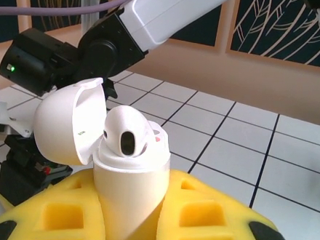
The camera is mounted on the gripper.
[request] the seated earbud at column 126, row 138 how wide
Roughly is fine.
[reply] About 13mm.
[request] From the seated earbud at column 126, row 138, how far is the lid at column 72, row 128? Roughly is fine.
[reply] About 14mm.
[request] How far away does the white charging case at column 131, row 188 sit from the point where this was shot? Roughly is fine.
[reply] About 70mm.
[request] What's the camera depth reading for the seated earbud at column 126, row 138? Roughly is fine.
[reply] About 71mm.
